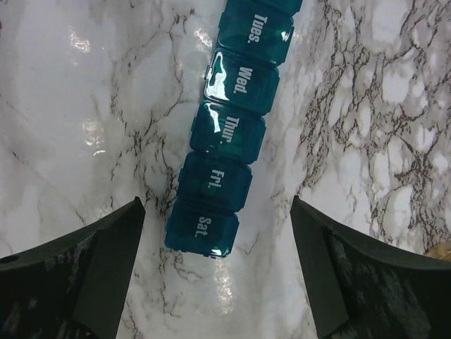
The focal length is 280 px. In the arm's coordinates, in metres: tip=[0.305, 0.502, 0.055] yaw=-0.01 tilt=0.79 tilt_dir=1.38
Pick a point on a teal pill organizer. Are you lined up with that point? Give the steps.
Teal pill organizer: pixel (226, 132)
Where the gripper would land, going straight down: (213, 203)
Offset right in the image ≈ 0.007 m
Offset up in the image ≈ 0.040 m
Image right, in the arm's axes = (cos(yaw), sin(yaw)) = (cos(-0.01), sin(-0.01)) = (1.000, -0.010)
Image up, in the arm's axes = (-sin(yaw), cos(yaw)) = (0.010, 1.000)
Move = offset right × image right + offset up × image up = 0.007 × (1.000, -0.010) + 0.040 × (0.010, 1.000) = (0.007, 0.040) m
New position = tip + move = (0.305, 0.502) + (0.007, 0.040) = (0.312, 0.542) m
Distance to move = √(0.007² + 0.040²) = 0.041 m
Lined up (within 0.02 m)? 0.041 ≥ 0.02, so no
